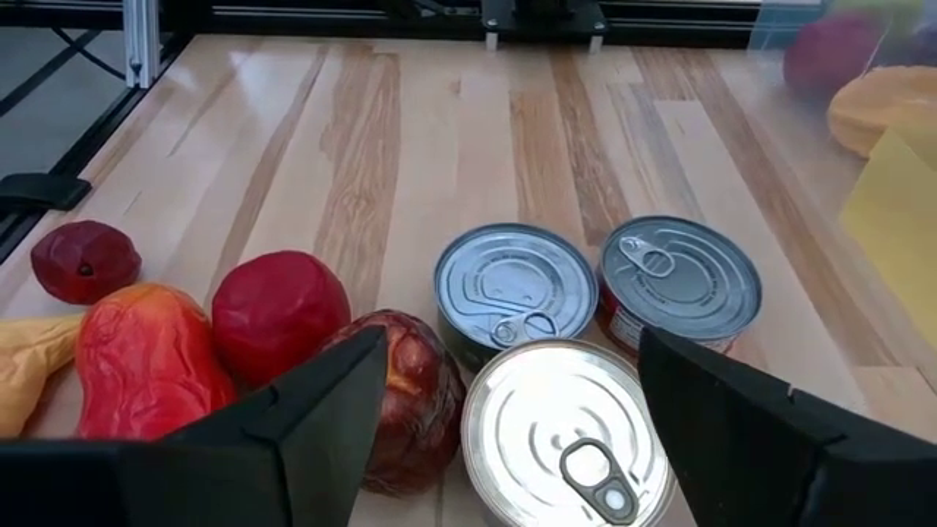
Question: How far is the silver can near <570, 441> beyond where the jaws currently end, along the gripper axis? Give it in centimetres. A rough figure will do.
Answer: 6 centimetres

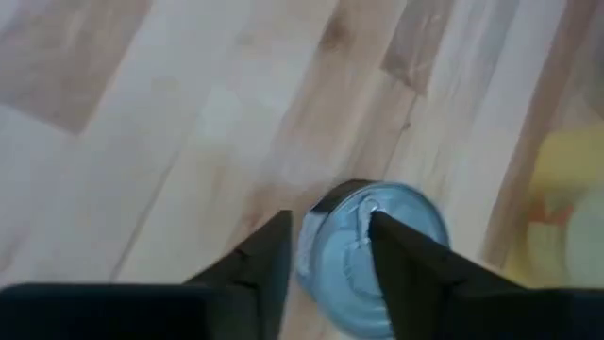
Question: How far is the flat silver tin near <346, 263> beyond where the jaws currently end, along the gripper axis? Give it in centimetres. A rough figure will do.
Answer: 3 centimetres

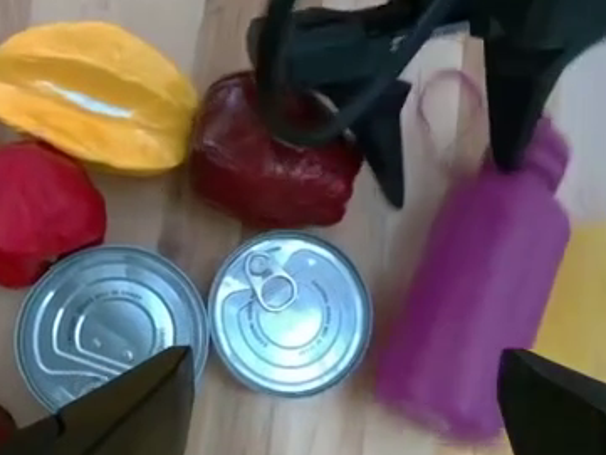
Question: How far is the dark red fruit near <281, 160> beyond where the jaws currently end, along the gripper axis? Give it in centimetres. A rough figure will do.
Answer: 17 centimetres

